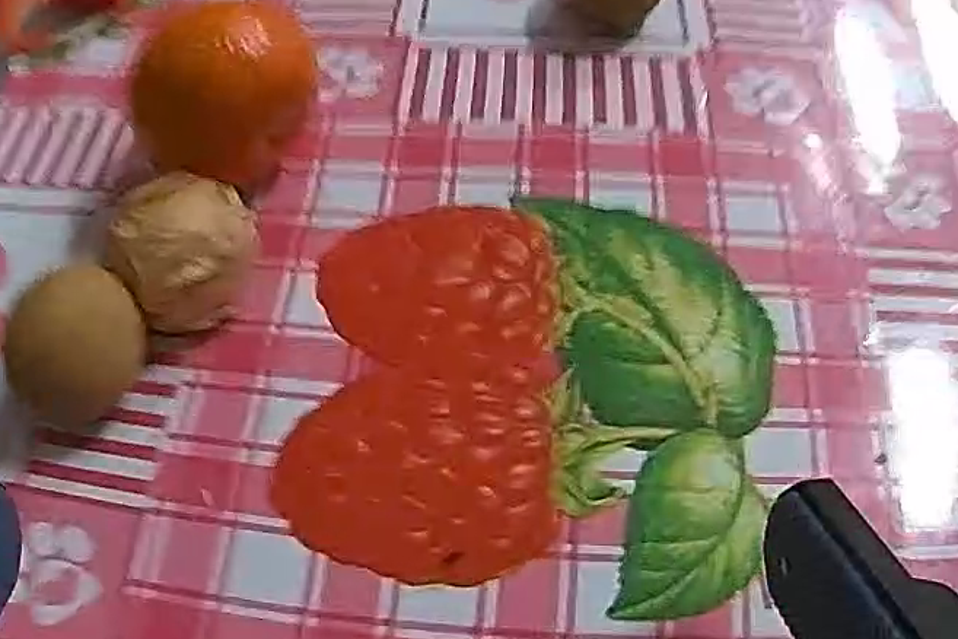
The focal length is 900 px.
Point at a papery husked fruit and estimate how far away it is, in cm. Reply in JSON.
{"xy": [178, 251], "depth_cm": 15.0}
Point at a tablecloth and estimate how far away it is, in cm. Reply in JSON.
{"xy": [890, 102], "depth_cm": 18.6}
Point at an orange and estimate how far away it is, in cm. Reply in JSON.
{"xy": [225, 91], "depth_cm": 16.2}
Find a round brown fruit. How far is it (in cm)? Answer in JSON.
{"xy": [75, 343], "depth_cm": 14.0}
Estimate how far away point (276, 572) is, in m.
0.134
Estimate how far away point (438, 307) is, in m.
0.164
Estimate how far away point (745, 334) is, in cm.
15.3
